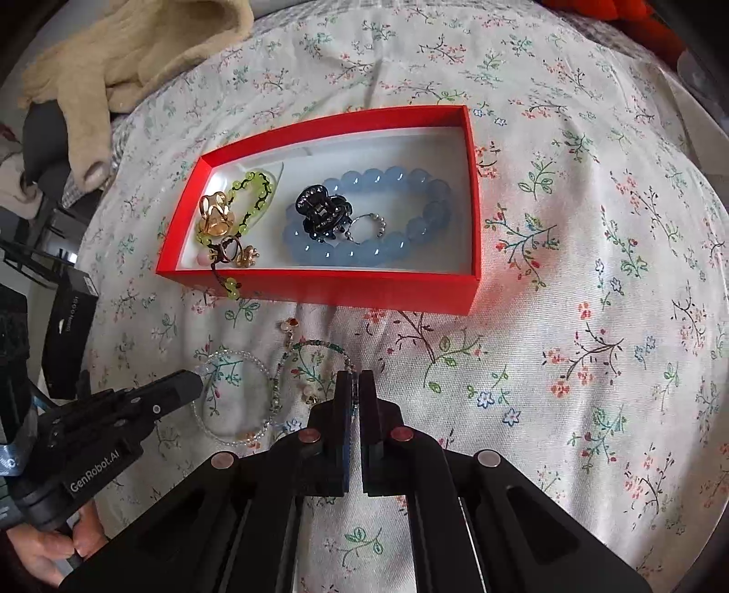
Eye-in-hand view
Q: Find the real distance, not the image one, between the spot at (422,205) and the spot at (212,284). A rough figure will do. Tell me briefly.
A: 12 cm or so.
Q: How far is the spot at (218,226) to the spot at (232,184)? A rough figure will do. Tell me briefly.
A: ~4 cm
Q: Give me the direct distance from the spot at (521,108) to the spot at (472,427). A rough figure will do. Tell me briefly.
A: Best guess: 24 cm.
